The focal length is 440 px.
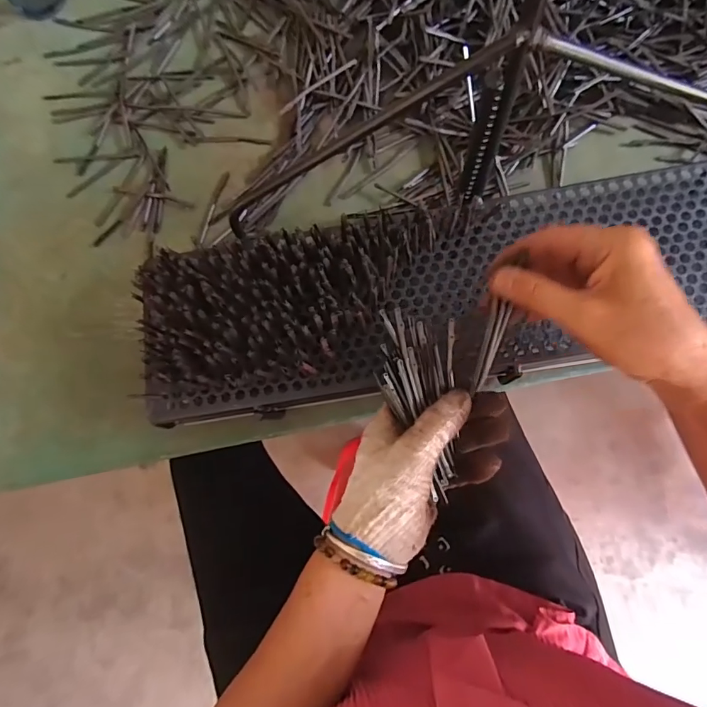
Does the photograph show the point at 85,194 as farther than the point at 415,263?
Yes

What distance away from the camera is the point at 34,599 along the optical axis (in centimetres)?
112.9

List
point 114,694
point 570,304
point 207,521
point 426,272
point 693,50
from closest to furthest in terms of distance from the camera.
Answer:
point 570,304
point 426,272
point 693,50
point 207,521
point 114,694

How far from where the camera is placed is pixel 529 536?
422mm

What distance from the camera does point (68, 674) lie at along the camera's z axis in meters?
1.042

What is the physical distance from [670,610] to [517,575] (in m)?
0.773

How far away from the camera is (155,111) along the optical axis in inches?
19.50

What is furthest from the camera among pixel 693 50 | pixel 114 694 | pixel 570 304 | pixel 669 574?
pixel 114 694

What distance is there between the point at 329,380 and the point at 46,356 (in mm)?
313

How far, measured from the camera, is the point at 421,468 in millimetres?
280

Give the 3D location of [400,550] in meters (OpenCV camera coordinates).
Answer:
(0.030, 0.123, 0.282)

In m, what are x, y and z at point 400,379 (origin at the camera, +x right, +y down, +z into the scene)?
(0.034, 0.018, 0.313)

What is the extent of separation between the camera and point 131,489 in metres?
1.022

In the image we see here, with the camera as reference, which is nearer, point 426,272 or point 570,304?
point 570,304

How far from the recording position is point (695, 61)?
0.415 meters

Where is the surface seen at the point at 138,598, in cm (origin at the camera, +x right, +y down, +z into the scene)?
(-49.2, 56.2, 106.8)

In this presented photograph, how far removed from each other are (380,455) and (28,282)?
0.437 meters

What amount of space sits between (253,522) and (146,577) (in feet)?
2.060

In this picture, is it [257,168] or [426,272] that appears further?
[257,168]

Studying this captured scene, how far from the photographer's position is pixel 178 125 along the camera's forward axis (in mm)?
491

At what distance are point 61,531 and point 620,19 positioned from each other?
1.352 m

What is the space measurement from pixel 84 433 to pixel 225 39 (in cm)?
45.4

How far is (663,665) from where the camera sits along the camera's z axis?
0.887m
